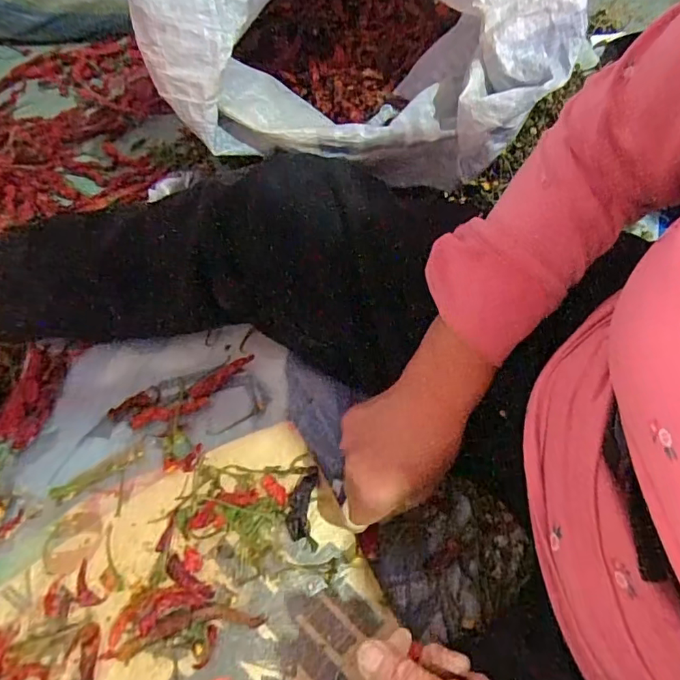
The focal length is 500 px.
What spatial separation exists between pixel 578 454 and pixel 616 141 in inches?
7.31

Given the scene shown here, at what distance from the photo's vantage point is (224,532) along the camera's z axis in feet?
1.382

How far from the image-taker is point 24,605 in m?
0.428

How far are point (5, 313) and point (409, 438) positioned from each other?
17.22 inches

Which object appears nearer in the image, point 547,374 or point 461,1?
point 547,374

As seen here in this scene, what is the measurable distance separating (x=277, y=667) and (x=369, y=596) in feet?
0.234

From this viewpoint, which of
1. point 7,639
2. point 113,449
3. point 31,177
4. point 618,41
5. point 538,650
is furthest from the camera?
point 31,177

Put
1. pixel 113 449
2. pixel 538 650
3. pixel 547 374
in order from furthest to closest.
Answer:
pixel 113 449, pixel 538 650, pixel 547 374

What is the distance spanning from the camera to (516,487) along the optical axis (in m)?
0.434

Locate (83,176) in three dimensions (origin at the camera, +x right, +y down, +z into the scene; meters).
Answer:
(-0.329, -0.223, 0.709)

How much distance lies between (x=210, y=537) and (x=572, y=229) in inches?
13.60

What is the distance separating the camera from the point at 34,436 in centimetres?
50.5

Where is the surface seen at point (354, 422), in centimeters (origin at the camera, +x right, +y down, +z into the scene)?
(1.6, 5.8, 38.6)

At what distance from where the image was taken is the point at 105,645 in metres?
0.405

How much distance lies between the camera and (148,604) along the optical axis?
1.341 ft

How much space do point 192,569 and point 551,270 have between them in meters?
0.334

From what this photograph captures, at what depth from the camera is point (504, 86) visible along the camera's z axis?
41.1 centimetres

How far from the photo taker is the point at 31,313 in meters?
0.559

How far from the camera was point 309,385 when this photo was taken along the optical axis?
1.530 feet

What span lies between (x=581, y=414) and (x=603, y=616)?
10.0 cm

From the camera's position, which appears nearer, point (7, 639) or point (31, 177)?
point (7, 639)

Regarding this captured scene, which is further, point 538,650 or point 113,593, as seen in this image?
point 113,593

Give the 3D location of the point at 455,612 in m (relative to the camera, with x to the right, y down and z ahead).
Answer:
(0.091, 0.200, 0.397)
